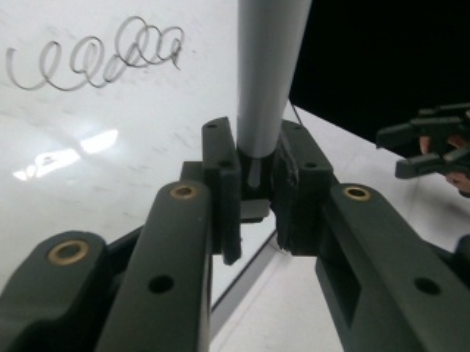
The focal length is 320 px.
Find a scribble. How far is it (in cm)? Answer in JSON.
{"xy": [144, 55], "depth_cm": 22.1}
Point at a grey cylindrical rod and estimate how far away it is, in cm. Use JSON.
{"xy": [272, 18], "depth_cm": 5.7}
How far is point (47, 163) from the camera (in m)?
0.16
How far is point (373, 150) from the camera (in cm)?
50.6
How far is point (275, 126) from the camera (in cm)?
8.7
